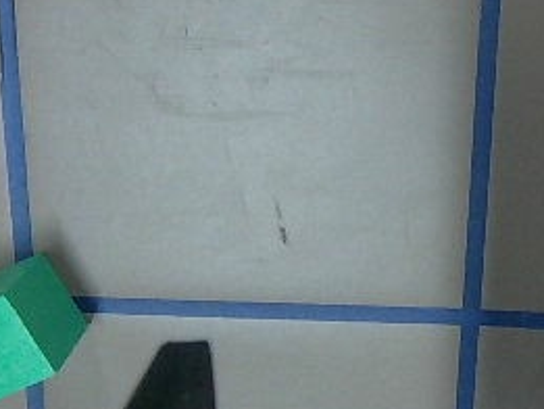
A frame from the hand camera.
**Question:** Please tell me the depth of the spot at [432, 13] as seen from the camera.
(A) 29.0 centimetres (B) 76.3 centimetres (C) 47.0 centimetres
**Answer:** C

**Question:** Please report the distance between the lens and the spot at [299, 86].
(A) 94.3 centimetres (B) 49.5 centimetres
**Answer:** B

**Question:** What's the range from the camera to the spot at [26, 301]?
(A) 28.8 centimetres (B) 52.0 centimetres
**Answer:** B

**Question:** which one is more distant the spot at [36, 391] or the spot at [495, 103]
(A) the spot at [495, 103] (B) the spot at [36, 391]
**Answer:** B

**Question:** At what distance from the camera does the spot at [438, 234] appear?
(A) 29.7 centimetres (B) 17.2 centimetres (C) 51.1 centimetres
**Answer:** C

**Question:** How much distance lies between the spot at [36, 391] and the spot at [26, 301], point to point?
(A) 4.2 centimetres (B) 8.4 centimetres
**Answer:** B

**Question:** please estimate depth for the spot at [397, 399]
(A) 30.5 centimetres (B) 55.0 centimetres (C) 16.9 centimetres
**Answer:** B

